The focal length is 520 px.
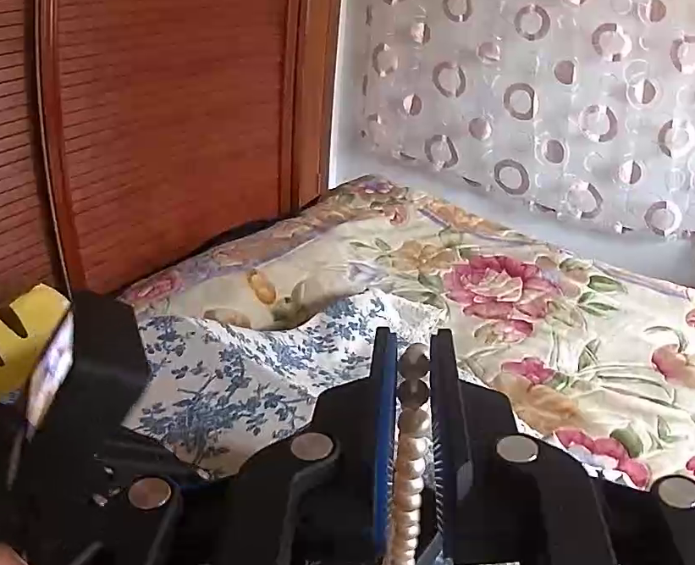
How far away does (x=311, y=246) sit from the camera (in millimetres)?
1235

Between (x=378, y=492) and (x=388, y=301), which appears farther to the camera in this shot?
(x=388, y=301)

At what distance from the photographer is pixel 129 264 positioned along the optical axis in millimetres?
1111

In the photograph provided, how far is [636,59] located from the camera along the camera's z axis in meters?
1.571

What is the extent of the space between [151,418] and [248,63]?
99.4 cm

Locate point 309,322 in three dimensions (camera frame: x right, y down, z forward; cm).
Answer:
(-7.0, 7.3, 95.1)

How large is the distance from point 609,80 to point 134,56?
1.628 m

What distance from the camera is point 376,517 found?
73mm

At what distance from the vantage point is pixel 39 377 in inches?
7.72

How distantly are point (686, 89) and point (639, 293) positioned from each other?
94.4 cm

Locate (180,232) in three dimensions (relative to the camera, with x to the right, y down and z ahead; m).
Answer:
(-0.404, -0.112, 1.211)

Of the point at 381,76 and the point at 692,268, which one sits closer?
the point at 692,268

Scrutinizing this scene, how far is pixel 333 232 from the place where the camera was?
1.307m

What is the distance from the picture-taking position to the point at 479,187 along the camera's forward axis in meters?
2.166

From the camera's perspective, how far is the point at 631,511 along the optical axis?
6.7 cm

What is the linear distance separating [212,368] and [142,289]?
571 mm

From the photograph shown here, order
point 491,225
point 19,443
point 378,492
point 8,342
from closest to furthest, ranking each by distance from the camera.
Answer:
point 378,492 → point 19,443 → point 8,342 → point 491,225

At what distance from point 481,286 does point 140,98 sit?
875 mm

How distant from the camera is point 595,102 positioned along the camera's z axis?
1.731 metres

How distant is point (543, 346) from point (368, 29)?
1723 mm

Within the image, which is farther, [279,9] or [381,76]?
[381,76]

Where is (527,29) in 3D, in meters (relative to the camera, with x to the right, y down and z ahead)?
(0.685, -0.972, 1.756)

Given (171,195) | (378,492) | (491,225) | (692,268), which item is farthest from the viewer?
(692,268)
